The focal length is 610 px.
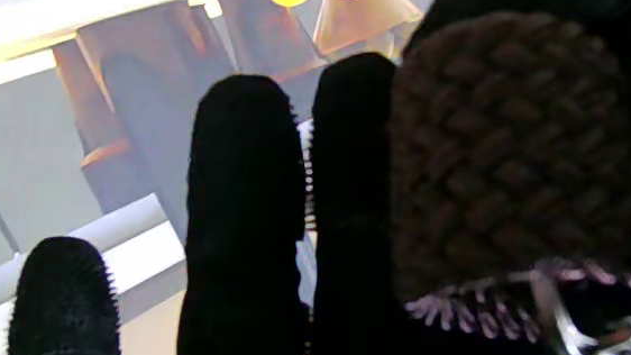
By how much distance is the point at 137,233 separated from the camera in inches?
14.66

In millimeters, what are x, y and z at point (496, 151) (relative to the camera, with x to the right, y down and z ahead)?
(21, -3, 71)

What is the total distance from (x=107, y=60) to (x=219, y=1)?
0.288 ft

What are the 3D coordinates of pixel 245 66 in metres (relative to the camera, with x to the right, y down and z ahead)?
(-0.046, -0.074, 0.425)

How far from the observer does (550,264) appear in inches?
2.68

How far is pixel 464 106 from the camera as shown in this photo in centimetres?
7.4

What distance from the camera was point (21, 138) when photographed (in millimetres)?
345

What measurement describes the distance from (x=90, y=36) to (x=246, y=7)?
108mm

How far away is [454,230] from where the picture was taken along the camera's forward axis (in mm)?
72

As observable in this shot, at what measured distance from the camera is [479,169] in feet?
0.23

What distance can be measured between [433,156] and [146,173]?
326 mm

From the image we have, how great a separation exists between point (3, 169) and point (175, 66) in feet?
0.39

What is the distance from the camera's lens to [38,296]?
4.79 inches

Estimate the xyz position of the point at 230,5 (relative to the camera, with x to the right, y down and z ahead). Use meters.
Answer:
(-0.055, -0.114, 0.424)

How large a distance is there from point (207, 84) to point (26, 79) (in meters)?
0.11

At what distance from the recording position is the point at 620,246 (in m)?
0.07

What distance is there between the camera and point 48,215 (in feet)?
1.14
